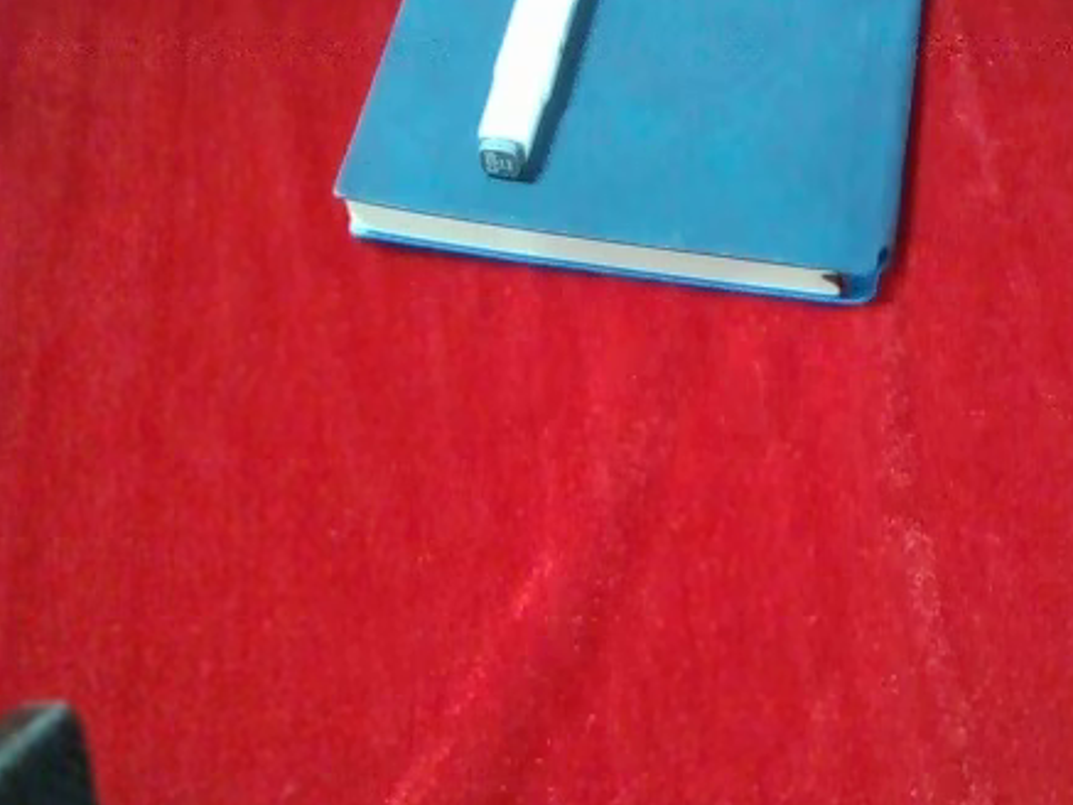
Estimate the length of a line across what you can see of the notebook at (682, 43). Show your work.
True size ≈ 15.6 cm
Endpoints: (398, 12), (911, 69)
Size in pixels = √((911 - 398)² + (69 - 12)²) = 516 px
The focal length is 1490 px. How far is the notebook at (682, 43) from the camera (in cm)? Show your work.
Distance from the camera = focal length × true size / size in pixels = 1490 × 15.6 / 516 = 45.0 cm
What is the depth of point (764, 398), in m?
0.406
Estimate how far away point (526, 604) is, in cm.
37.5
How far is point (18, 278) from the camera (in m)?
0.431
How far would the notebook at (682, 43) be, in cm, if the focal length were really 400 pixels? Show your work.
Distance from the camera = focal length × true size / size in pixels = 400 × 15.6 / 516 = 12.1 cm
